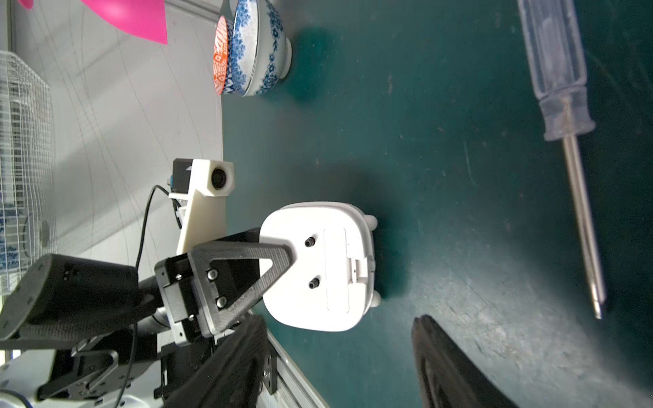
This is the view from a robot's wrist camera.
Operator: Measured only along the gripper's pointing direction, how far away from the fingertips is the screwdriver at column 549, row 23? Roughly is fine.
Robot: Looks like 74 millimeters.
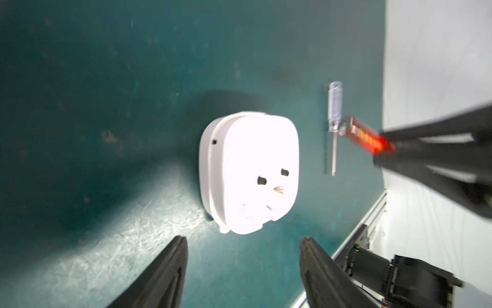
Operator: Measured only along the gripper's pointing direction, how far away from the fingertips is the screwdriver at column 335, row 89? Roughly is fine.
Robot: Looks like 239 millimeters.
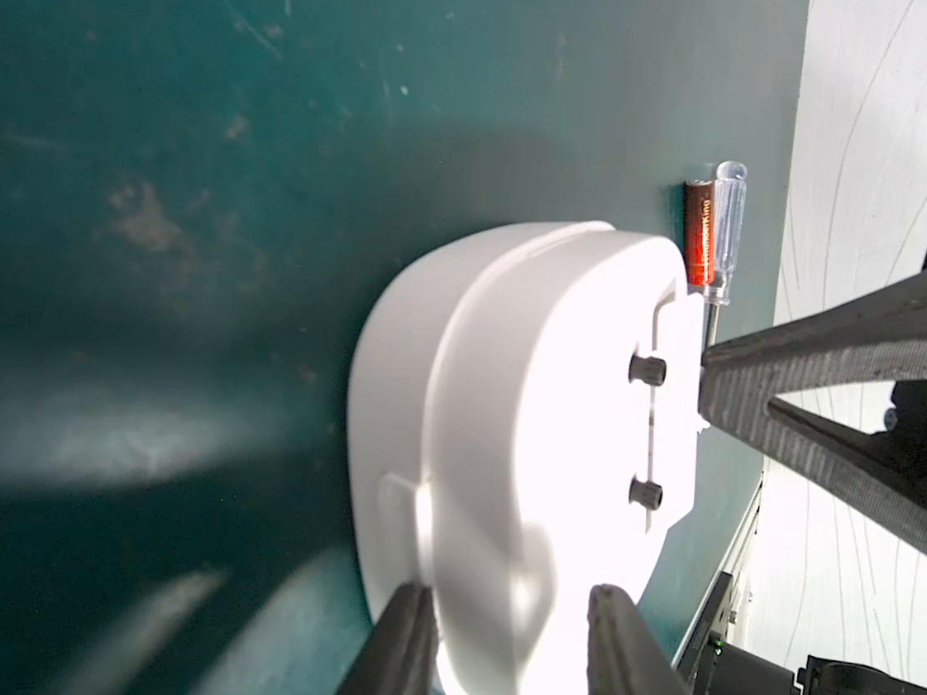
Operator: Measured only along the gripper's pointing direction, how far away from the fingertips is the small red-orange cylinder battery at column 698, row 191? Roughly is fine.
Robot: Looks like 193 millimeters.
